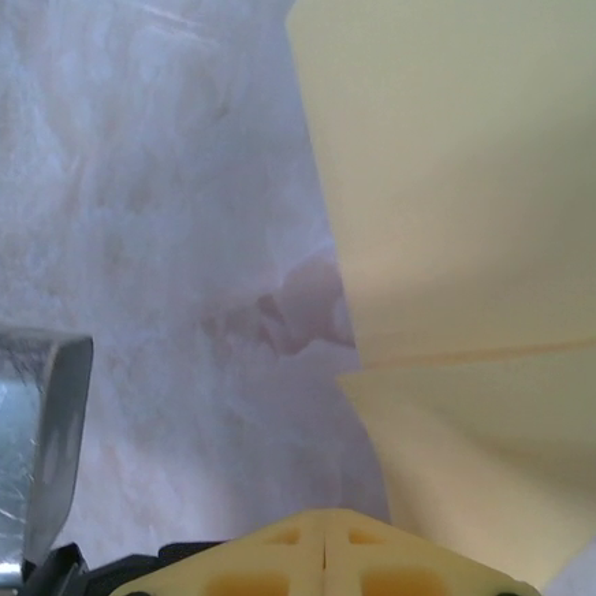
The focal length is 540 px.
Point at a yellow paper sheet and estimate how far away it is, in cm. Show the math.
Location: (513, 457)
Endpoints: (551, 353), (580, 547)
Apparent size = sqrt((580 - 551)^2 + (547 - 353)^2) = 196 px
Physical size: about 4.0 cm
Depth = focal length * physical size / apparent size = 540 * 4.0 / 196 = 11.0 cm
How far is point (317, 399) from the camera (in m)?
0.163
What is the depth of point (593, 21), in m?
0.099
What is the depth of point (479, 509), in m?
0.125
